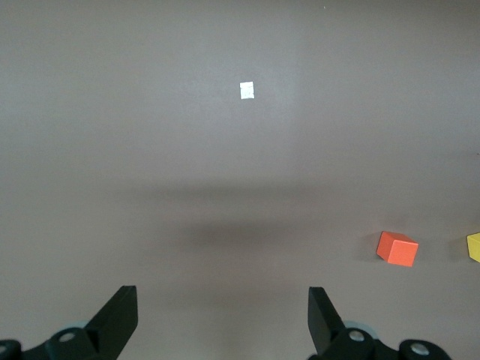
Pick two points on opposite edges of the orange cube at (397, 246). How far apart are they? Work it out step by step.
Actual size ~ 6.1 cm
Edges: (393, 264), (400, 234)
Size in the image = sqrt((400 - 393)**2 + (264 - 234)**2) = 31 px
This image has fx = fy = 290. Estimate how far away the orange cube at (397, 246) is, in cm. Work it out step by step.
Distance from the camera = focal length * actual size / size in the image = 290 * 6.1 / 31 = 57.1 cm
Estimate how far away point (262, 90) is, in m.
0.539
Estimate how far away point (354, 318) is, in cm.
63.0
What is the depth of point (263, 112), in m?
0.546
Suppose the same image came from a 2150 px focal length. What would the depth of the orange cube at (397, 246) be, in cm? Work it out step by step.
Distance from the camera = focal length * actual size / size in the image = 2150 * 6.1 / 31 = 423.1 cm
